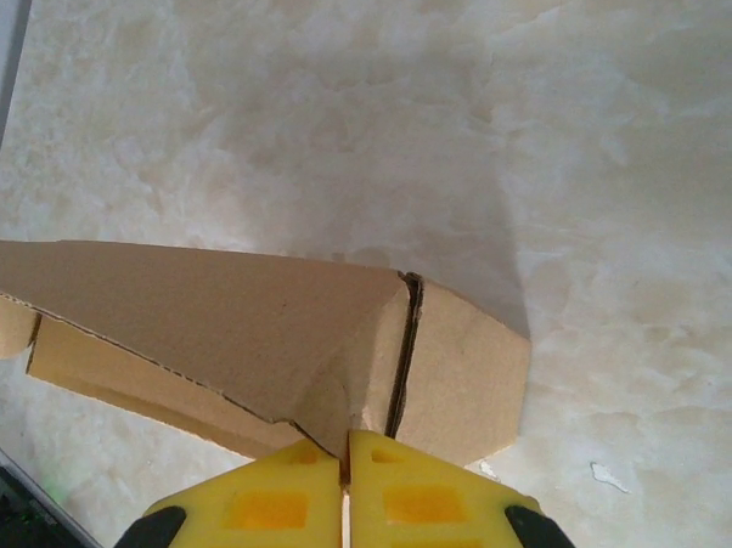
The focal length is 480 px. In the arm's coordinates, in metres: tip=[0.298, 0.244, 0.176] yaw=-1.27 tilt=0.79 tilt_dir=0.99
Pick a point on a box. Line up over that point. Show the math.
Box: at (254, 352)
Going straight down, the gripper lands at: (436, 421)
Gap right in the image: about -0.007 m
Gap up in the image: about 0.021 m
Image right, in the arm's axes = (cos(yaw), sin(yaw)) = (cos(-1.27), sin(-1.27)) = (0.296, -0.955)
Image up, in the arm's axes = (-sin(yaw), cos(yaw)) = (0.955, 0.296)
Move = gap right * image right + gap up * image up = -0.007 * (0.296, -0.955) + 0.021 * (0.955, 0.296) = (0.018, 0.013) m
New position = tip + move = (0.298, 0.244) + (0.018, 0.013) = (0.316, 0.257) m
Distance to move = sqrt(0.018^2 + 0.013^2) = 0.022 m
Already lined up (within 0.02 m)? 0.022 >= 0.02, so no
